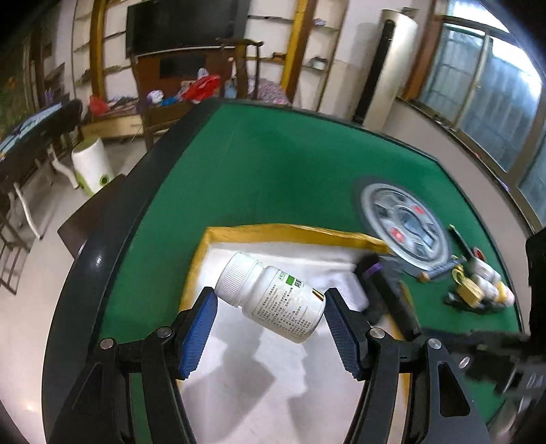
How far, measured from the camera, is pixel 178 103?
1194 mm

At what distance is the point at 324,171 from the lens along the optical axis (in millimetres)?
339

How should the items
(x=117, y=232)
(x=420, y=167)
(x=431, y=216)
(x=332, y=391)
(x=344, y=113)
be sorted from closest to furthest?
(x=332, y=391) → (x=117, y=232) → (x=431, y=216) → (x=420, y=167) → (x=344, y=113)

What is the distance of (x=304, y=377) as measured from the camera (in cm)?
13.9

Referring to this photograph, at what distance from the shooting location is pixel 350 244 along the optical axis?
0.19 metres

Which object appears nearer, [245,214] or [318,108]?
[245,214]

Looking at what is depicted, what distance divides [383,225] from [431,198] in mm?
252

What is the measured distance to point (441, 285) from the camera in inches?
8.90

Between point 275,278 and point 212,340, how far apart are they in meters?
0.09

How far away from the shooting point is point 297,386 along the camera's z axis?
133 mm

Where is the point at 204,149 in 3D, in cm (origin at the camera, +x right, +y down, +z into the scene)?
(-11.2, -14.8, 32.8)

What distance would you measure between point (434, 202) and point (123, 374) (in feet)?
1.85

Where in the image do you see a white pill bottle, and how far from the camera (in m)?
(273, 301), 0.092 m

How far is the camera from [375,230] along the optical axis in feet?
0.88

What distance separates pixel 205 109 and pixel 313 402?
0.61 meters

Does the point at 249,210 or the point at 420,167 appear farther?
the point at 420,167

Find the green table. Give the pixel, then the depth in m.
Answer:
[290,164], 0.335 m

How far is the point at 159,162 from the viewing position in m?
0.29

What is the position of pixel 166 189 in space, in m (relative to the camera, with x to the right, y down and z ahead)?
(-0.138, -0.061, 0.252)
